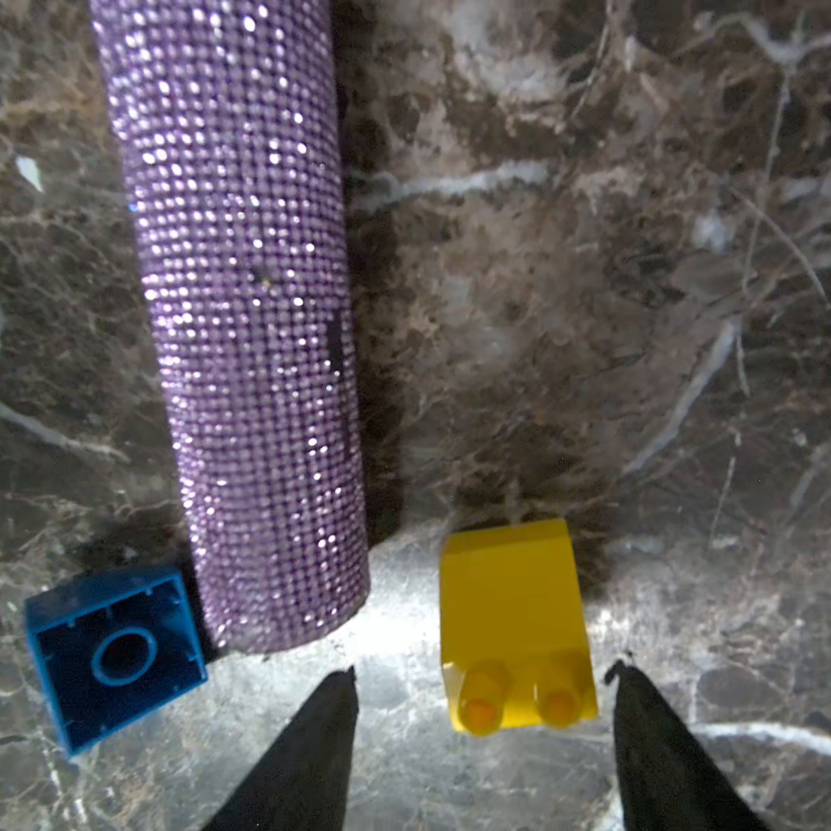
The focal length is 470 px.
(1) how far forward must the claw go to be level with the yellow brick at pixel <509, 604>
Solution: Roughly 0.5in
